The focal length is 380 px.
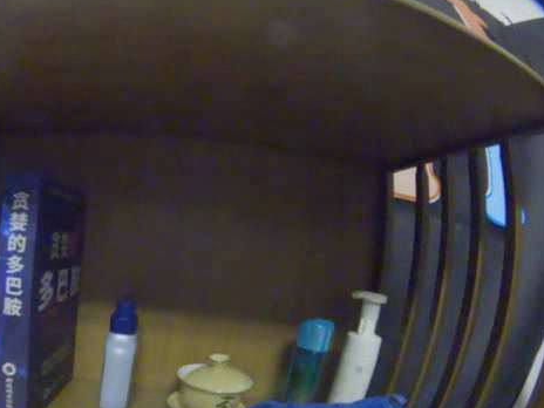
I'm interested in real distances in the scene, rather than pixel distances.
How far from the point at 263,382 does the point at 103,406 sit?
21.9 centimetres

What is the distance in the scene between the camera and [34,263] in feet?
0.89

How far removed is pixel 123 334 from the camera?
0.34m

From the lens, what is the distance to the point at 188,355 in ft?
1.44

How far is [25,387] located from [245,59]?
36.8cm

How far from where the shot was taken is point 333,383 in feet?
1.36

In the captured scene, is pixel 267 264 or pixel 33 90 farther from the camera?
pixel 267 264

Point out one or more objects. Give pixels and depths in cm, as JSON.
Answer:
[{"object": "wooden cabinet", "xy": [171, 56], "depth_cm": 27.7}, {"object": "teal bottle", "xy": [307, 358], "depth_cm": 39.1}, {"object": "blue cap", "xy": [123, 319], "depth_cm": 34.4}, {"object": "white pump bottle", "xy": [359, 348], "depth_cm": 41.0}]

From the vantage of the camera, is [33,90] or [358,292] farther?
[358,292]

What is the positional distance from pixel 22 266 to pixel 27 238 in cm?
2.9

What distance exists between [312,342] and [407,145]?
0.27 metres

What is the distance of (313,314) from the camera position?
1.610ft

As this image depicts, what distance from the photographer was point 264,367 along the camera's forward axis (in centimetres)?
46.2

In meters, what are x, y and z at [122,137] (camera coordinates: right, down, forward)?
(-0.183, -0.103, 0.466)

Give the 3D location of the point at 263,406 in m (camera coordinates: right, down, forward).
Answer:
(0.006, 0.201, 0.302)

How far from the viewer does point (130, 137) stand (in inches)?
18.46

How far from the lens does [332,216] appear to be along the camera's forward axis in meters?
0.52

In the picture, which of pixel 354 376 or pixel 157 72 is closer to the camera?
pixel 157 72
